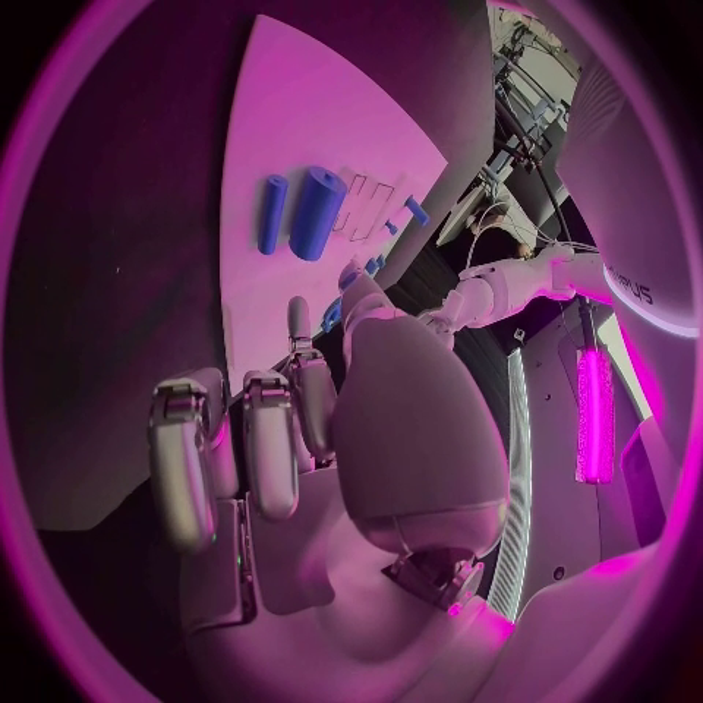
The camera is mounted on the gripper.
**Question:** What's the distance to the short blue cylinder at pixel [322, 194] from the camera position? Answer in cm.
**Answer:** 11.8 centimeters

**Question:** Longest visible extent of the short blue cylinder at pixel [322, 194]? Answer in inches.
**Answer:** 2.3 inches

